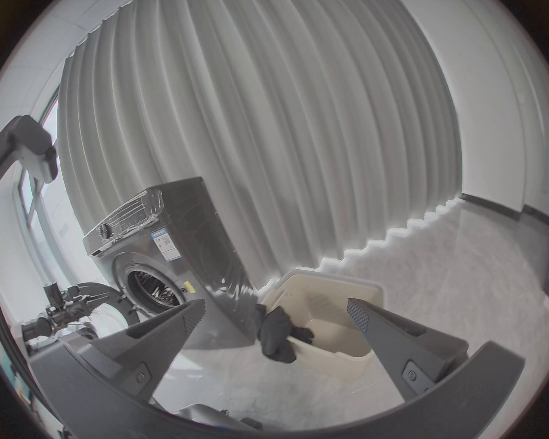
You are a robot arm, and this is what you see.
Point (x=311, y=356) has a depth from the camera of 0.366 meters.
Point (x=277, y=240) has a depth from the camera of 0.945 meters.
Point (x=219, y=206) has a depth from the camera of 0.811 meters.
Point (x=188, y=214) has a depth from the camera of 0.545 meters.
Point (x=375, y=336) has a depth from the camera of 0.065 meters.
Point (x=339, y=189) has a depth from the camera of 0.876 meters.
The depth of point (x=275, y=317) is 0.408 meters.
